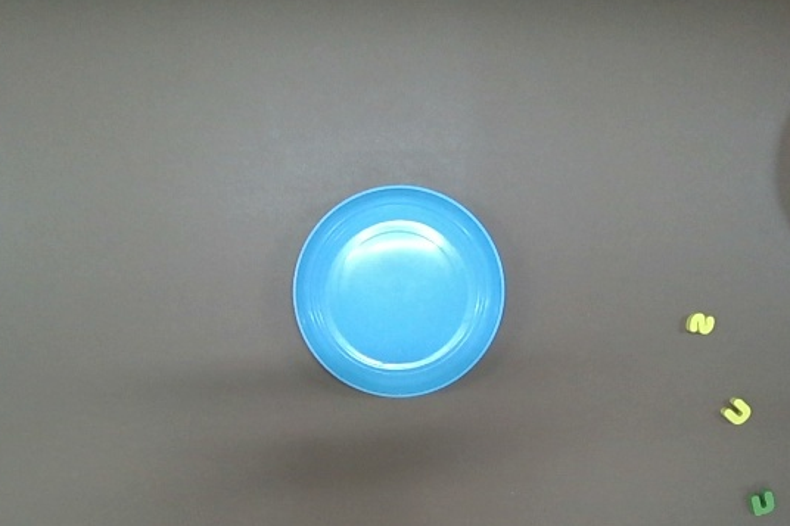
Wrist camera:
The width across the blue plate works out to 0.196 metres.
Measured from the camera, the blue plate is 0.547 metres away.
